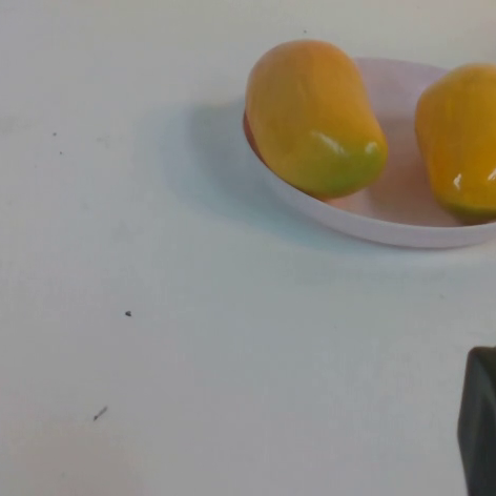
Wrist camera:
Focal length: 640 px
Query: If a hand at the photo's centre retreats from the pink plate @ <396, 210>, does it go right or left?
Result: left
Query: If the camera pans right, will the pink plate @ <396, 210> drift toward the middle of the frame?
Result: yes
